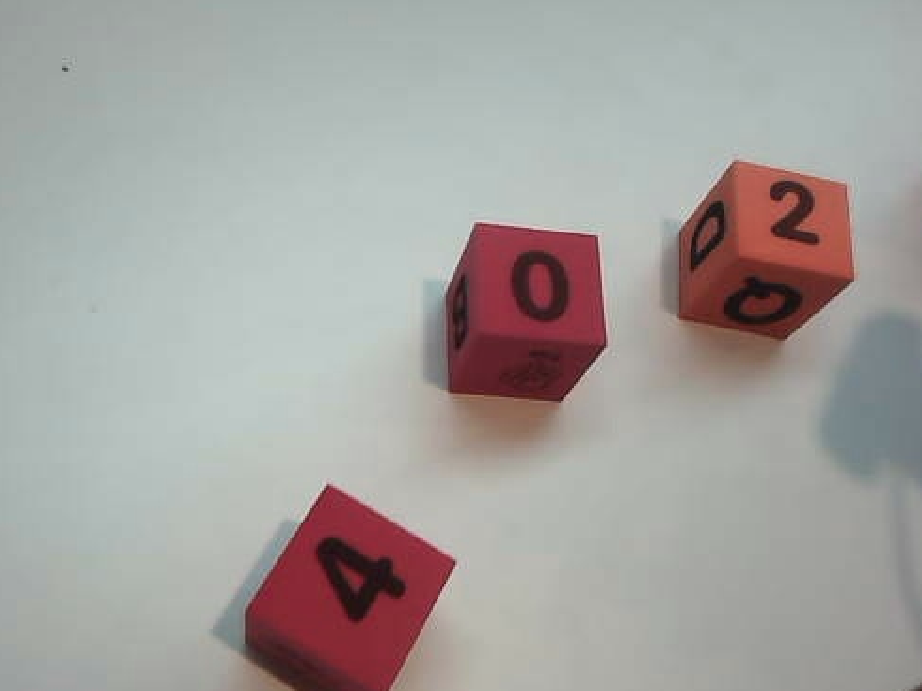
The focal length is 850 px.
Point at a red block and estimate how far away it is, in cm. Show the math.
Position in the image: (337, 614)
Edges: (277, 562), (412, 644)
Size in the image = sqrt((412 - 277)**2 + (644 - 562)**2) = 158 px
Actual size ~ 5.0 cm
Distance = focal length * actual size / size in the image = 850 * 5.0 / 158 = 26.9 cm
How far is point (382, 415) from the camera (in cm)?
35.2
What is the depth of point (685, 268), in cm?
39.6
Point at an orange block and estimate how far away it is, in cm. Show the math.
Position in the image: (764, 247)
Edges: (680, 233), (853, 268)
Size in the image = sqrt((853 - 680)**2 + (268 - 233)**2) = 177 px
Actual size ~ 7.6 cm
Distance = focal length * actual size / size in the image = 850 * 7.6 / 177 = 36.5 cm
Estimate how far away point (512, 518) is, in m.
0.34
